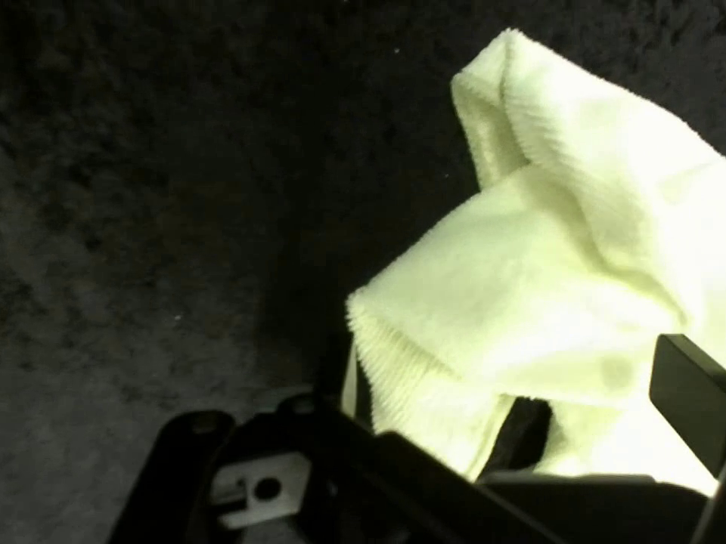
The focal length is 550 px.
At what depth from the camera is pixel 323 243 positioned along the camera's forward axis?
0.206 meters

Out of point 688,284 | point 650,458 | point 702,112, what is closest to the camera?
point 688,284

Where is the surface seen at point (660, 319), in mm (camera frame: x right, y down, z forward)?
(97, 16, 175)

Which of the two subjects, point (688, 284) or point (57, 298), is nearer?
point (688, 284)

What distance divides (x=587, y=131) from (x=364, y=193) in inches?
3.13

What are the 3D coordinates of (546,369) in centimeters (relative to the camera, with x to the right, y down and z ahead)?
(6.1, 3.2, 17.9)

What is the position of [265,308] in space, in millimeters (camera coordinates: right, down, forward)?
(-35, 14, 207)

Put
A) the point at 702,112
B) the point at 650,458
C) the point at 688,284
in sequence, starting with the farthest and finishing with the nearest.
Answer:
the point at 702,112 → the point at 650,458 → the point at 688,284

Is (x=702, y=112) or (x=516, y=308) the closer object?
(x=516, y=308)

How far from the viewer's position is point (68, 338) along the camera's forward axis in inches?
7.75

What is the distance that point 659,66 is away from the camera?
216 mm

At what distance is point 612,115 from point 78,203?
6.94 inches

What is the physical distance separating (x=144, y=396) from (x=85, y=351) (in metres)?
0.025

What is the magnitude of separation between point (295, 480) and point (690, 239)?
0.143 meters

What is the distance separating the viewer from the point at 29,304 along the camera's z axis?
192 millimetres

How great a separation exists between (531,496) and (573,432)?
0.410 feet

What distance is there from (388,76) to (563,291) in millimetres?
97

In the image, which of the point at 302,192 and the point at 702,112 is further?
the point at 702,112

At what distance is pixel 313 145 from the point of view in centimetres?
19.8

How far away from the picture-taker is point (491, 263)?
0.604 ft

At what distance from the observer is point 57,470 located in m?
0.205

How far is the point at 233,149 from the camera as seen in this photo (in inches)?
7.62

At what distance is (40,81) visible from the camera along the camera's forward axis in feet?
0.589
